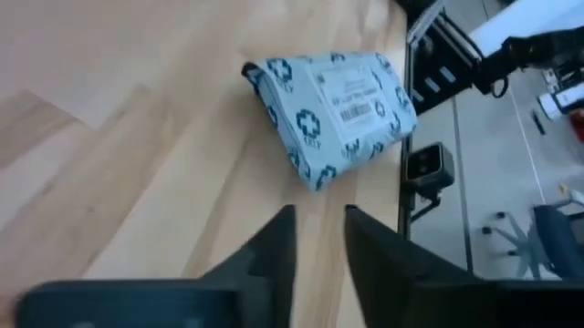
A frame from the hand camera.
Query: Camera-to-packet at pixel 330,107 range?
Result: 245 mm
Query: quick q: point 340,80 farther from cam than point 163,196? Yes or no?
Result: yes
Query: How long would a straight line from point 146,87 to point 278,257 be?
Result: 213 mm
